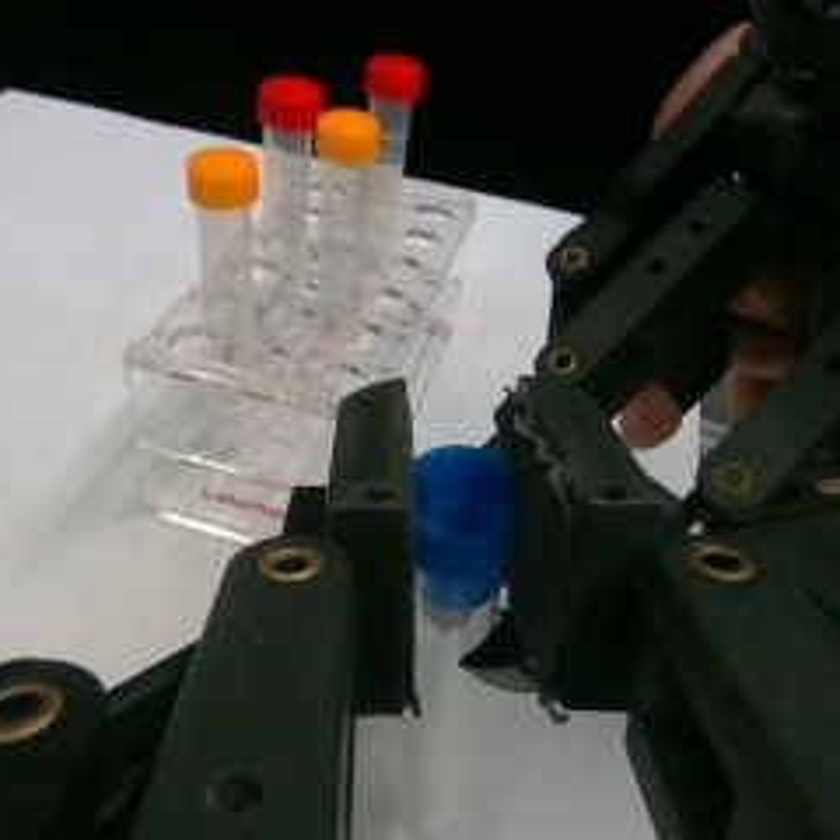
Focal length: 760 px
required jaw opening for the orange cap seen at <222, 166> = 1.9 cm.
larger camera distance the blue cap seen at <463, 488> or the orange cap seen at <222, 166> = The orange cap.
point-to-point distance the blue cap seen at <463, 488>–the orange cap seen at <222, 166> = 15.7 cm.
